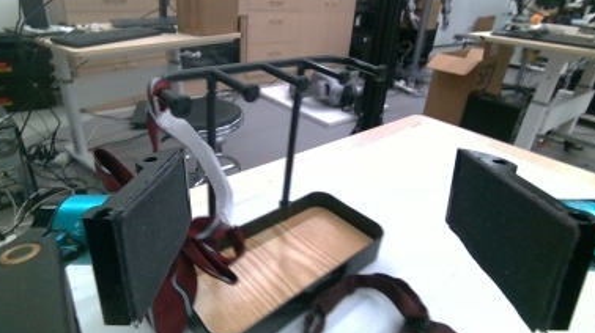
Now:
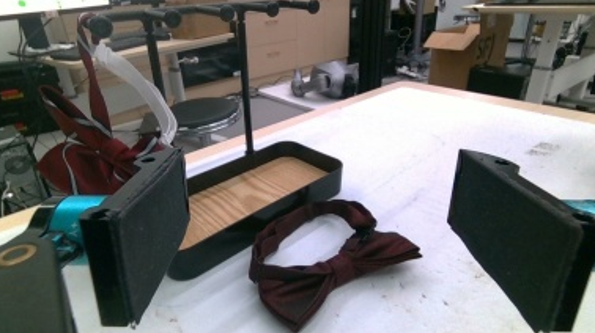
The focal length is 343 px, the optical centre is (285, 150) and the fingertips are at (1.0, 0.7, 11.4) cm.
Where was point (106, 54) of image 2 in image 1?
[168, 120]
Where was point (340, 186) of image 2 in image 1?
[379, 252]
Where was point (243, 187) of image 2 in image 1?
[278, 244]
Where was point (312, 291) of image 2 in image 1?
out of view
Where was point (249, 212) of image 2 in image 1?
[294, 285]
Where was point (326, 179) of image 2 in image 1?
[369, 249]
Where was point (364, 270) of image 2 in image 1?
out of view
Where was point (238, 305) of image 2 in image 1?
out of view
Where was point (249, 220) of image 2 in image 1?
[298, 299]
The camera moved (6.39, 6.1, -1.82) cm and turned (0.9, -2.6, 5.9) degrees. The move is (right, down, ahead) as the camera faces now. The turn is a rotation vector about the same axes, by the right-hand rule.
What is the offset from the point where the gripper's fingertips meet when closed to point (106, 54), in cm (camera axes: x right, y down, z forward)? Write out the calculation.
In image 1: (168, 120)
Lens distortion: small
Without the rotation = (168, 120) rotated by (-0.9, 2.6, -5.9) degrees = (183, 137)
Disparity in y = 137 - 54 = 83 px
Pixels from centre = 137 - 150 = -13 px
Depth = (focal length * move down - pixels from centre * move ahead) / disparity = (343 * 6.1 - (-13) * (-1.82)) / 83 = (2092.3 - 23.66) / 83 = 2068.64 / 83 = 24.9 cm
Right of the camera ≈ -13.1 cm
Down from the camera ≈ -7.1 cm
Offset = (right, down, depth) - fingertips = (-13.1, -7.1, 24.9) - (1.0, 0.7, 11.4) = (-14.1, -7.8, 13.5) cm
Between the fingers? no
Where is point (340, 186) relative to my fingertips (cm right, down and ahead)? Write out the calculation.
In image 1: (379, 252)
Lens distortion: small
Without the rotation = (379, 252) rotated by (-0.9, 2.6, -5.9) degrees = (407, 248)
Disparity in x = 407 - 340 = 67 px
Pixels from centre = 407 - 285 = 122 px
Depth = (focal length * move right - pixels from centre * move ahead) / disparity = (343 * 6.39 - 122 * (-1.82)) / 67 = (2191.77 - (-222.04)) / 67 = 2413.81 / 67 = 36.0 cm
Right of the camera = (x - centre x) * depth / focal length = (340 - 285) * 36.0 / 343 = 5.8 cm
Down from the camera = (y - centre y) * depth / focal length = (186 - 150) * 36.0 / 343 = 3.8 cm
Offset = (right, down, depth) - fingertips = (5.8, 3.8, 36.0) - (1.0, 0.7, 11.4) = (4.8, 3.1, 24.6) cm
Between the fingers? no
